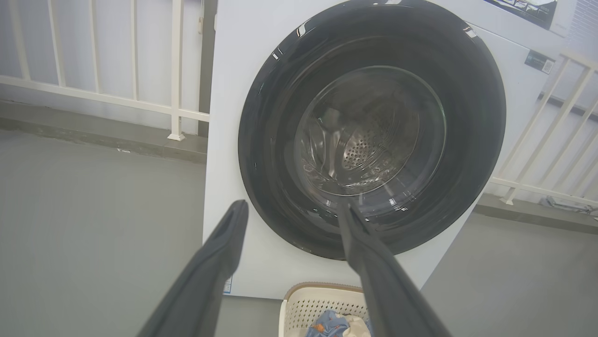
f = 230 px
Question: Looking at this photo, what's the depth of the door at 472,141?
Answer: ~40.5 centimetres

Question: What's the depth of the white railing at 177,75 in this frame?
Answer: ~94.1 centimetres

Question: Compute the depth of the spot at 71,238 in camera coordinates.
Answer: ~59.9 centimetres

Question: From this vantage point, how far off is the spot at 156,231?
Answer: ~69.7 centimetres

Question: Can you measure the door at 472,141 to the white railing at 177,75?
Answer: ~102.4 centimetres

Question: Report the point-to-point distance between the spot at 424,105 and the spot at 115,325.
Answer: ~74.8 centimetres

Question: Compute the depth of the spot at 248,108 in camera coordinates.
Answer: ~34.5 centimetres

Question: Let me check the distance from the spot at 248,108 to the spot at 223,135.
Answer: ~7.3 centimetres

